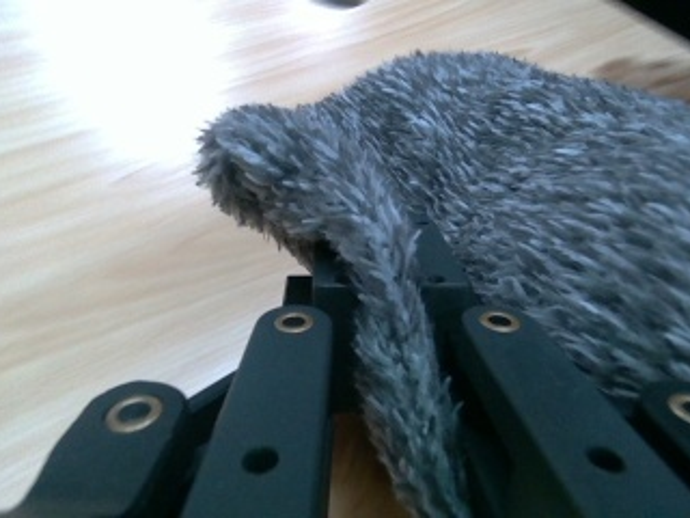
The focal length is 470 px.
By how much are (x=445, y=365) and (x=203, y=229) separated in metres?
0.17

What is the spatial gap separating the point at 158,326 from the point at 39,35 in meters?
0.24

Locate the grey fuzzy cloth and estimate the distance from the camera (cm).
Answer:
[574,216], 10.4 cm

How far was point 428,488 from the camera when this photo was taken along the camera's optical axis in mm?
70

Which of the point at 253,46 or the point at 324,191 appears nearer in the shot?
the point at 324,191

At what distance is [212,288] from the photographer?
8.34 inches

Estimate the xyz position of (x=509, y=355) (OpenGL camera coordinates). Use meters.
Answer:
(0.024, -0.014, -0.070)

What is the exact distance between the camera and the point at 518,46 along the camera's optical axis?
0.38 meters

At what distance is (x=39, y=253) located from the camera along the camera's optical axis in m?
0.21

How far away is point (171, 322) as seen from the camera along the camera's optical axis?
19.9 cm

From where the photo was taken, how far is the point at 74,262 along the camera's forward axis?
0.690ft

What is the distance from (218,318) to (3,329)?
8.6 cm

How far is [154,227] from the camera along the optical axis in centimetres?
22.7

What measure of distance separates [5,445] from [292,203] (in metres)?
0.15

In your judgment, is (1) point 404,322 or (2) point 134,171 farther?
(2) point 134,171

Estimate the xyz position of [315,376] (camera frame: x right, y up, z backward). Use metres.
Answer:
(-0.004, -0.016, -0.065)

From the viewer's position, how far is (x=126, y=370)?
7.29 inches

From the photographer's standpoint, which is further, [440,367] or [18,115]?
[18,115]
